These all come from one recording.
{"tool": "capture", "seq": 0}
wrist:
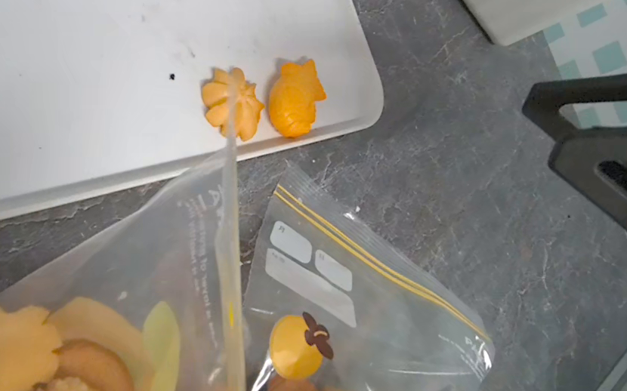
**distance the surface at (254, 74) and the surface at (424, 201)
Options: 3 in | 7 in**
7 in

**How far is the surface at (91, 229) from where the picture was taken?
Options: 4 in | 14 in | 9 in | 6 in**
9 in

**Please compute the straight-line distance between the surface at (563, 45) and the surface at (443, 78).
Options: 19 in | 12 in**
12 in

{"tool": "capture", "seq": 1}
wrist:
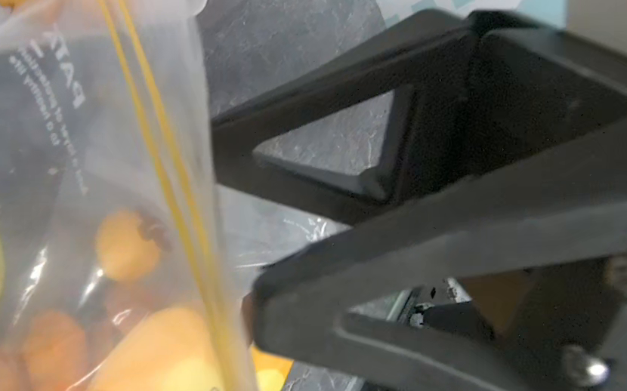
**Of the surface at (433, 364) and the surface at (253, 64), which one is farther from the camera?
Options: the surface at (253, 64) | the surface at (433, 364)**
the surface at (253, 64)

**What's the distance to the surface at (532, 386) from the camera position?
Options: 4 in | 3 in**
4 in

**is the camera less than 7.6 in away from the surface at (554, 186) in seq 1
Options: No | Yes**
Yes

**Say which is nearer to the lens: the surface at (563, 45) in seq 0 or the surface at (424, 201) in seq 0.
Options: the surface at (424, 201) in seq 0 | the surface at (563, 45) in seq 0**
the surface at (424, 201) in seq 0

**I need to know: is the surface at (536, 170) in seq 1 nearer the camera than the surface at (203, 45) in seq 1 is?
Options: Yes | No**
Yes

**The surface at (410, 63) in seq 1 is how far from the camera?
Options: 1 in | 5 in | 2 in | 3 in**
5 in

